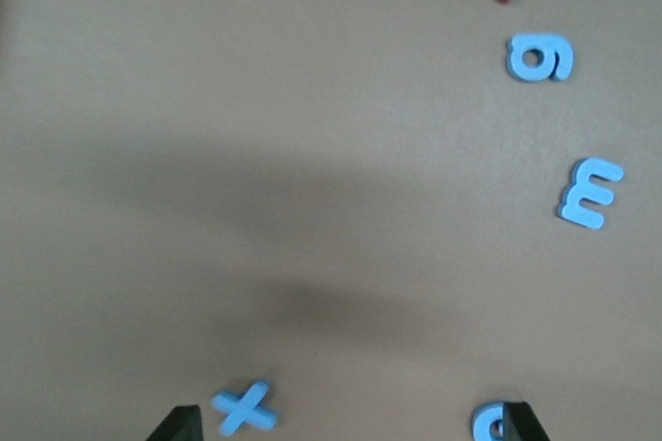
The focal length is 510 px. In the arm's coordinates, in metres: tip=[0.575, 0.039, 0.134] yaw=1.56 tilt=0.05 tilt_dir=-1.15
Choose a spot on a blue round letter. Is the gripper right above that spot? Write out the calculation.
Blue round letter: pixel (490, 428)
Spot straight below the gripper: (377, 296)
Gap right in the image: about 0.066 m
Gap up in the image: about -0.080 m
Image right, in the arm's axes = (cos(yaw), sin(yaw)) = (cos(1.56), sin(1.56)) = (0.011, 1.000)
Image up, in the arm's axes = (-sin(yaw), cos(yaw)) = (-1.000, 0.011)
Move = gap right * image right + gap up * image up = 0.066 * (0.011, 1.000) + (-0.080) * (-1.000, 0.011) = (0.081, 0.065) m
Goal = tip + move = (0.575, 0.039) + (0.081, 0.065) = (0.656, 0.104) m
Distance to move = sqrt(0.081^2 + 0.065^2) = 0.104 m
Lined up (within 0.02 m)? 0.104 >= 0.02, so no
